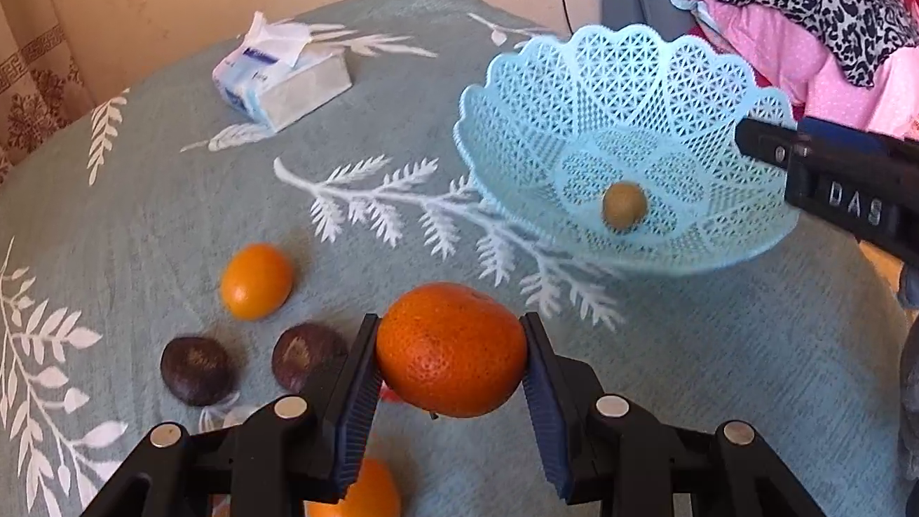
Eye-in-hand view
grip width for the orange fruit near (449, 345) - 0.037 meters
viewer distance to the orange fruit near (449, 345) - 0.094 meters
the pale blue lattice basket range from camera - 0.304 meters
